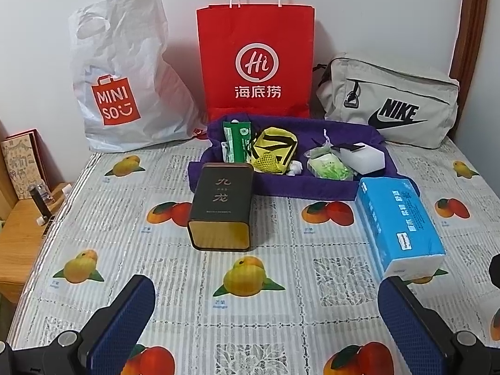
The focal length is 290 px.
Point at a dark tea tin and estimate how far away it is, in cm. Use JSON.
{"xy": [220, 206], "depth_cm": 36.5}
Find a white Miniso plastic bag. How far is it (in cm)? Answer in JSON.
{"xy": [122, 85], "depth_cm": 43.7}
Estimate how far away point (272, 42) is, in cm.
49.7
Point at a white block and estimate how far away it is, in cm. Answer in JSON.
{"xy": [364, 157], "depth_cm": 48.1}
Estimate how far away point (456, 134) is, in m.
0.76
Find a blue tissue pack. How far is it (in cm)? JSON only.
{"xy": [399, 225], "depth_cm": 35.0}
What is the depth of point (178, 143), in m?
0.59
